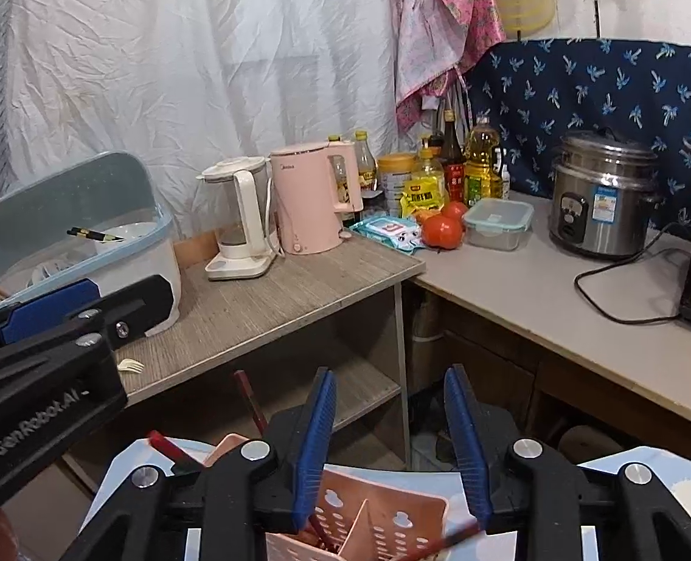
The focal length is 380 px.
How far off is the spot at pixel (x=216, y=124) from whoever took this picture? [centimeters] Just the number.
77.2
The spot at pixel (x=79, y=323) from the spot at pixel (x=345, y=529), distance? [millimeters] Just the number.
296
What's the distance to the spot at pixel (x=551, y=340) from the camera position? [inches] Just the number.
20.0
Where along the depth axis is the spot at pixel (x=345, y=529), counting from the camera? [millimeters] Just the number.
285
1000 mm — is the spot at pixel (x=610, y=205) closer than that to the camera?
Yes
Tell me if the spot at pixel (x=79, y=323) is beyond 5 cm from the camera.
Yes
